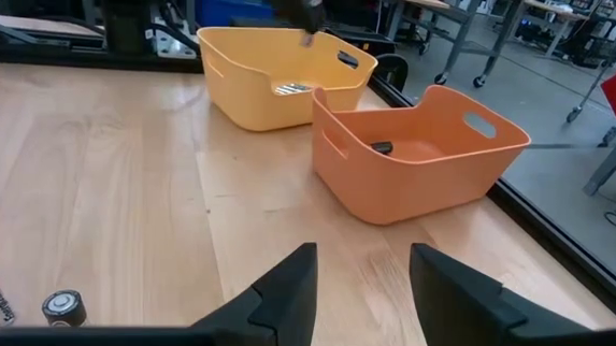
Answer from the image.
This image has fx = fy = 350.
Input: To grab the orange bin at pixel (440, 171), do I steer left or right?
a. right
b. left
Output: a.
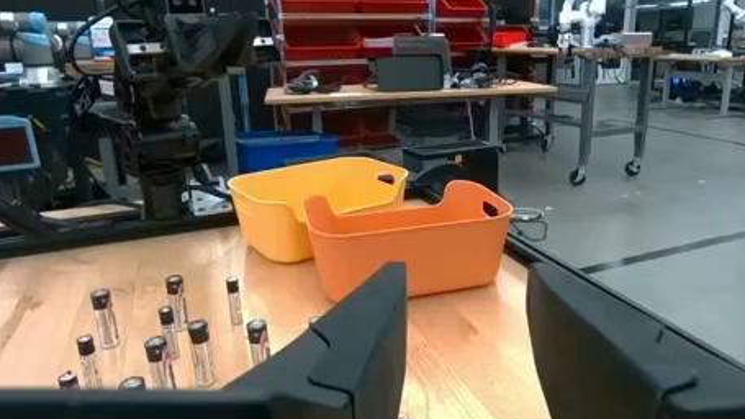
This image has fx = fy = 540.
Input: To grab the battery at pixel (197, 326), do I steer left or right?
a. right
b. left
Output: b.
